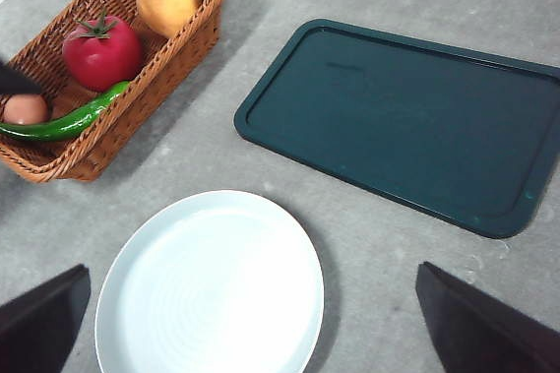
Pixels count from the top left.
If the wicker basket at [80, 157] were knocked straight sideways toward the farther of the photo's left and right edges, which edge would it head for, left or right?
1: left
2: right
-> 2
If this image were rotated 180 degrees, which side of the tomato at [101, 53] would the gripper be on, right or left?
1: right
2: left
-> 2
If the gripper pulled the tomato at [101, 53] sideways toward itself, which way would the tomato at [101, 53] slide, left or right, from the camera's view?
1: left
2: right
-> 2
